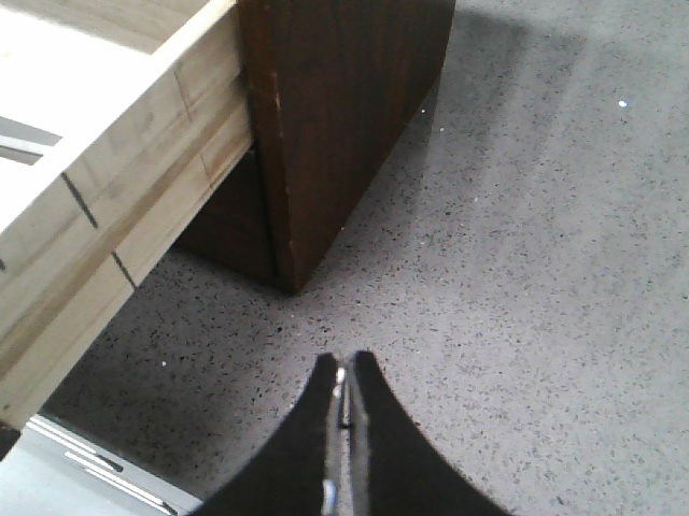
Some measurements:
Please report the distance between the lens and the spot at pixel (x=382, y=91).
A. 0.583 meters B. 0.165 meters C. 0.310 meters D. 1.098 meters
C
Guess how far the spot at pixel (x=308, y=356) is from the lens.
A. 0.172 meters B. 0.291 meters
B
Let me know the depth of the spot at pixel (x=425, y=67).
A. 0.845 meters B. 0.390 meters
B
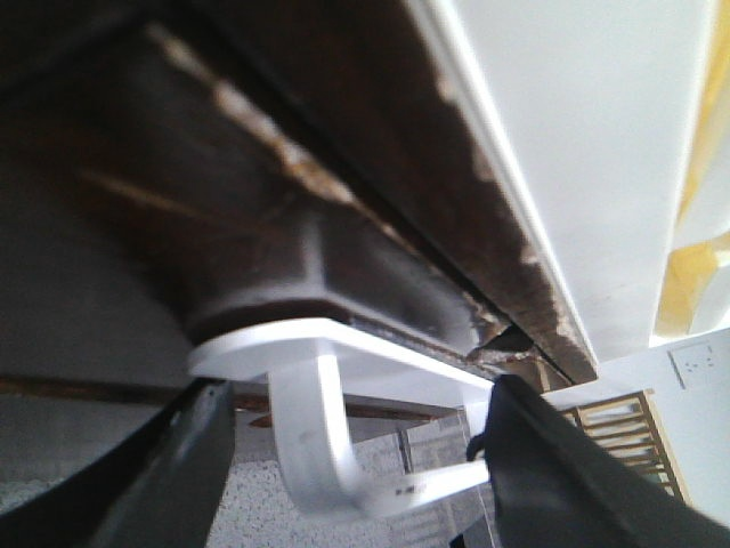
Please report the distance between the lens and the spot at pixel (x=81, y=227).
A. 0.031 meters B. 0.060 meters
B
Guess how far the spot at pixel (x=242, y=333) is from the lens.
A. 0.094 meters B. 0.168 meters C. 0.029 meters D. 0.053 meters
A
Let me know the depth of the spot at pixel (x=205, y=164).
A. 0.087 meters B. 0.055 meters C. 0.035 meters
B
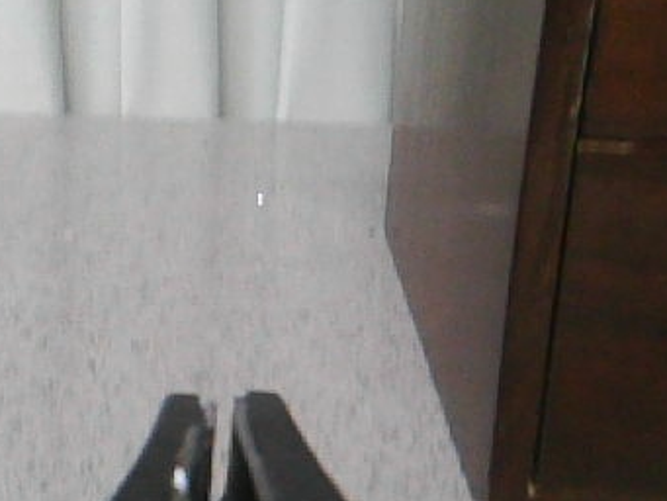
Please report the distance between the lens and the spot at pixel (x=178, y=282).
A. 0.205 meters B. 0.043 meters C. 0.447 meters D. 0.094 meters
C
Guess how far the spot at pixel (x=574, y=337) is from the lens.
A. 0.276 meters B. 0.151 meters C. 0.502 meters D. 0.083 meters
A
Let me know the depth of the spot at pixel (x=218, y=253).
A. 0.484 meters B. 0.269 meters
A
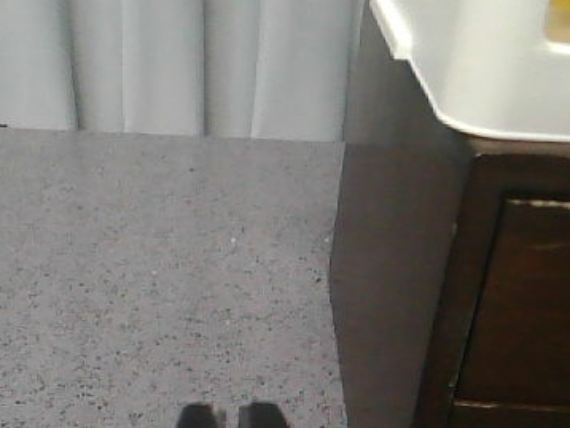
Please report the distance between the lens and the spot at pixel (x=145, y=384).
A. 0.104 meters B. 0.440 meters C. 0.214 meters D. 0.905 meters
B
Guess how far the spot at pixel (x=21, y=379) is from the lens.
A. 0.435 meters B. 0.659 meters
A
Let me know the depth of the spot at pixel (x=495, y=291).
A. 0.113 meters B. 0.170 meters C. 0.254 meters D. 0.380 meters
C
